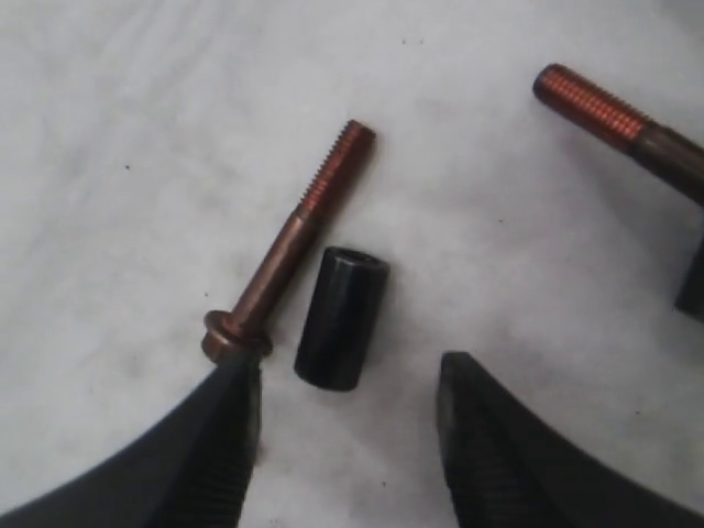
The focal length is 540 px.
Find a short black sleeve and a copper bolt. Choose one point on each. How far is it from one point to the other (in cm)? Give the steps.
Short black sleeve: pixel (342, 317), depth ≈ 13.6 cm
Copper bolt: pixel (292, 248), depth ≈ 14.2 cm
Gap in the image plane ≈ 2.2 cm
Depth gap = 14.2 - 13.6 = 0.6 cm
Distance = √(gap in the image plane² + depth gap²) = √(2.2² + 0.6²) = 2.3 cm
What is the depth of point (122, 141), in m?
0.162
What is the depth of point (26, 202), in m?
0.171
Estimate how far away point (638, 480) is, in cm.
13.5
